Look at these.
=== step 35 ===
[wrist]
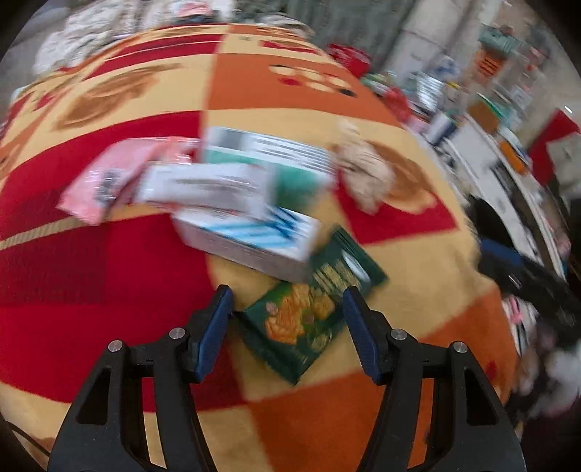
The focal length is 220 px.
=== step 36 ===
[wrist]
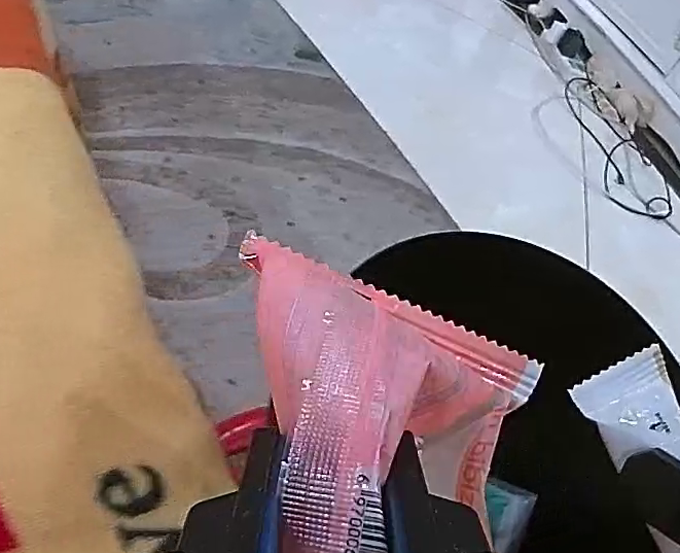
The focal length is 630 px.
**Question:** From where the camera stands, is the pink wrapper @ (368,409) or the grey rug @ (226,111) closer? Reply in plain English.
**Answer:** Between the grey rug @ (226,111) and the pink wrapper @ (368,409), the nearer to the camera turns out to be the pink wrapper.

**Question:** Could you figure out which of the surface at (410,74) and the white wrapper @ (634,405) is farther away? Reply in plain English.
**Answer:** Comparing how far the surface at (410,74) and the white wrapper @ (634,405) are from the camera, the farther is the surface at (410,74).

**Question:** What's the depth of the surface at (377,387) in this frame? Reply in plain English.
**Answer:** The surface at (377,387) is at a depth of 10.9 cm.

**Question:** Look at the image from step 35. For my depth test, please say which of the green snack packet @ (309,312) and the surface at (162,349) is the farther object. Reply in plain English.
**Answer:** Of the green snack packet @ (309,312) and the surface at (162,349), the camera is farther from the green snack packet @ (309,312).

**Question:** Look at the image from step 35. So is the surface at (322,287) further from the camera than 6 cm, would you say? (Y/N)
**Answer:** Y

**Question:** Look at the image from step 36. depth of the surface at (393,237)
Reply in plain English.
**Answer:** The surface at (393,237) lies at roughly 94.5 cm from the camera.

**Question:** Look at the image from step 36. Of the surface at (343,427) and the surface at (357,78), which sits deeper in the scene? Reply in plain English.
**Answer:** Given the surface at (343,427) and the surface at (357,78), the farther one from the lens is the surface at (357,78).

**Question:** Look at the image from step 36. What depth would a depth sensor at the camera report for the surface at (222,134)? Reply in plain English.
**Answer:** The surface at (222,134) sits 95.2 cm from the camera.

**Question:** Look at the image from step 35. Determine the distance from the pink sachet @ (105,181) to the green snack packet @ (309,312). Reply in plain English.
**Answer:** The segment joining the pink sachet @ (105,181) and the green snack packet @ (309,312) has a length of 15.7 cm.

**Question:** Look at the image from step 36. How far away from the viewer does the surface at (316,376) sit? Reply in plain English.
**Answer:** The surface at (316,376) is at a depth of 11.2 cm.

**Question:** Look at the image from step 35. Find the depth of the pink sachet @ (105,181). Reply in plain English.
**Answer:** From the lens, the pink sachet @ (105,181) is about 11.3 cm away.

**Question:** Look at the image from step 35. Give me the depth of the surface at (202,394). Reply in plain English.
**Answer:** From where the picture was taken, the surface at (202,394) is about 9.0 cm away.

